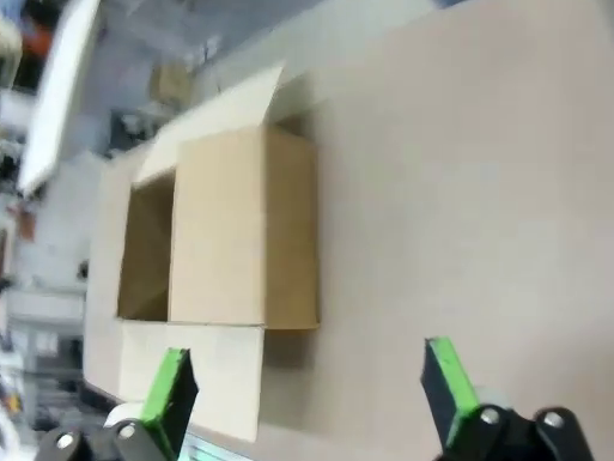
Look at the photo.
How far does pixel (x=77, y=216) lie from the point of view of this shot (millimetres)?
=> 3441 millimetres
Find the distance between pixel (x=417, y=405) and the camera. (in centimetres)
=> 43.8 centimetres
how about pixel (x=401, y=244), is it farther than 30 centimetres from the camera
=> yes
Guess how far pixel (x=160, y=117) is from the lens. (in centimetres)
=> 254.2 centimetres
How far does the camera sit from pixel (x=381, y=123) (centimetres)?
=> 53.0 centimetres
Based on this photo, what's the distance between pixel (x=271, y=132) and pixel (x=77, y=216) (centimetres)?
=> 351.9 centimetres
